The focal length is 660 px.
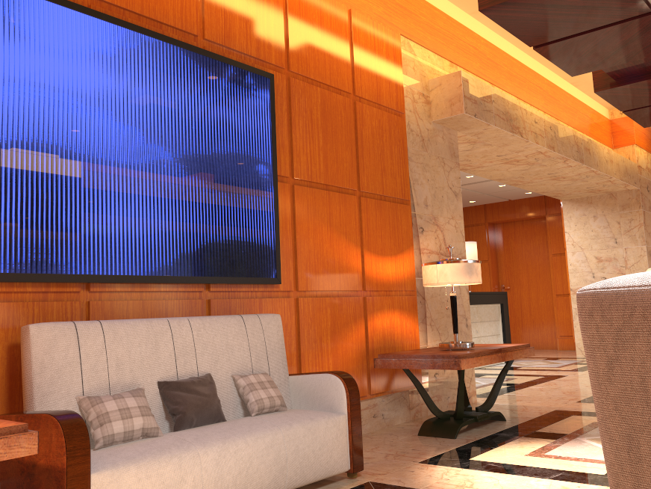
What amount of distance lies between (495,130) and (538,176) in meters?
2.88

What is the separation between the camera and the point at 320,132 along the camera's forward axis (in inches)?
196

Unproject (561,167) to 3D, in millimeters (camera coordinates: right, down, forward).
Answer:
(3195, -1039, 8952)

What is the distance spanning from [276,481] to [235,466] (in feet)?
0.96

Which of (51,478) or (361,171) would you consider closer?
(51,478)

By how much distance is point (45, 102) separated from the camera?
324 centimetres

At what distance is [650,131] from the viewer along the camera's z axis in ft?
39.2

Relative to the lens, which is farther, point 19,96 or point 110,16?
point 110,16

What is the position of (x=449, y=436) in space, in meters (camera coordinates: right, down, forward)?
(0.89, 1.37, 4.79)

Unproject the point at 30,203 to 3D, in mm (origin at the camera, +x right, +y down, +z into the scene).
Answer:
(-1401, -197, 3131)

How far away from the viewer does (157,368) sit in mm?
3301

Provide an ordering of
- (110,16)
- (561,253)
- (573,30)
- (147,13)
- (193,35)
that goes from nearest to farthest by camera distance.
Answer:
1. (110,16)
2. (147,13)
3. (193,35)
4. (573,30)
5. (561,253)

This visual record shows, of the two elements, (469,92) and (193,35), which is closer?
(193,35)

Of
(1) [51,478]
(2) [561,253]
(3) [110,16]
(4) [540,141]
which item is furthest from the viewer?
(2) [561,253]

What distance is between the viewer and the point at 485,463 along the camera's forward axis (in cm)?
397

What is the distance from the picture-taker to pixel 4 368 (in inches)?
119

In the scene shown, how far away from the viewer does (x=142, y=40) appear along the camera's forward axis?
3725 millimetres

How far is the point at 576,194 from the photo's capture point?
36.7ft

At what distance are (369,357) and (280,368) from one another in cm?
139

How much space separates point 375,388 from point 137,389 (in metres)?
2.48

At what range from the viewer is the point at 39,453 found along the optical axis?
2564 millimetres

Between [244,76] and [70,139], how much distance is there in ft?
4.56

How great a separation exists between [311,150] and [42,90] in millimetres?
2104
